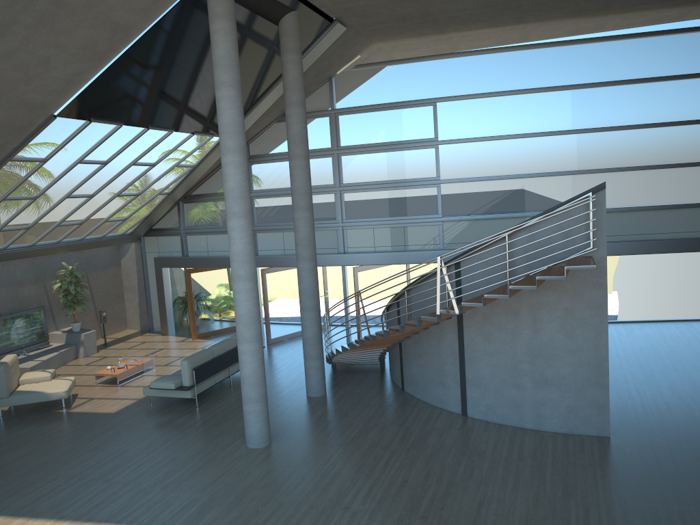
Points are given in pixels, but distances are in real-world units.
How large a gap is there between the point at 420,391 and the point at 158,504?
4.87 m

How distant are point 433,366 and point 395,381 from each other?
1.67 m

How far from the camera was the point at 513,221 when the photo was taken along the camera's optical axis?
13886mm

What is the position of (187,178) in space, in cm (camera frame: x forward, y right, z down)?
(1533, -411, -212)

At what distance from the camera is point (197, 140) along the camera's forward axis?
1358cm

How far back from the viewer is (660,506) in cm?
680

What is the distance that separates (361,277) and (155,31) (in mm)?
7565

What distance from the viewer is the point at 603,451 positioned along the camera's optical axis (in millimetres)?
8254

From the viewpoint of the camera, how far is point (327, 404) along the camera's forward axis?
10.8 metres

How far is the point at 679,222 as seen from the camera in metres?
13.3

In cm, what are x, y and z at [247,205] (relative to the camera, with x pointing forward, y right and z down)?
(881, -148, -83)

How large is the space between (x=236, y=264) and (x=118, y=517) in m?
3.59

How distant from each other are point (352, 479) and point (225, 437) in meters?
2.63

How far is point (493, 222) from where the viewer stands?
13977 mm

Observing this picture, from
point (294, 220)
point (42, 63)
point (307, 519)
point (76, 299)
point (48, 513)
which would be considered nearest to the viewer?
point (307, 519)

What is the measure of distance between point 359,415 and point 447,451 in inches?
80.3

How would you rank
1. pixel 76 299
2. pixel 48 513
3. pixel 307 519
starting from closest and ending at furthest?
pixel 307 519 < pixel 48 513 < pixel 76 299

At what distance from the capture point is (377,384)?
1179cm

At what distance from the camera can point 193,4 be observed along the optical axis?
8.80 meters

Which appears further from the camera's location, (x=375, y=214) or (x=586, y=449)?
(x=375, y=214)

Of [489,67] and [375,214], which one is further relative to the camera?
[375,214]

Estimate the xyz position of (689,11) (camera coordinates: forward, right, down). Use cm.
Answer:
(1300, 728, -539)

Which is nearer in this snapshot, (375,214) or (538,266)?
(538,266)
